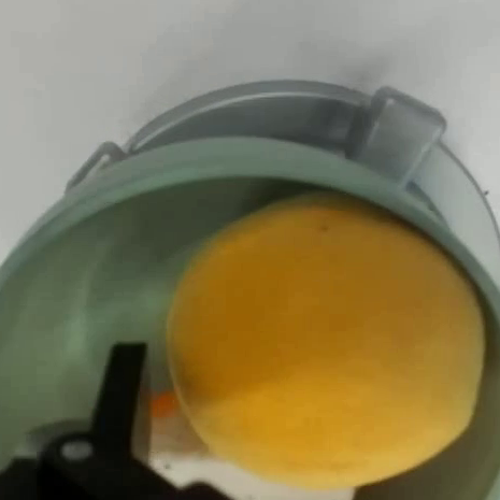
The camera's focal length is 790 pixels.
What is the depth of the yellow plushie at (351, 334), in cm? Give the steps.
True span: about 6.2 cm
Edge pixels: (177, 389), (476, 295)
Span in the image = sqrt((476 - 177)^2 + (389 - 295)^2) = 313 px
Depth = focal length * true span / span in the image = 790 * 6.2 / 313 = 15.6 cm
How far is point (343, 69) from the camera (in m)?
0.209
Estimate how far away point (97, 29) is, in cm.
20.3
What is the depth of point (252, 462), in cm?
15.6
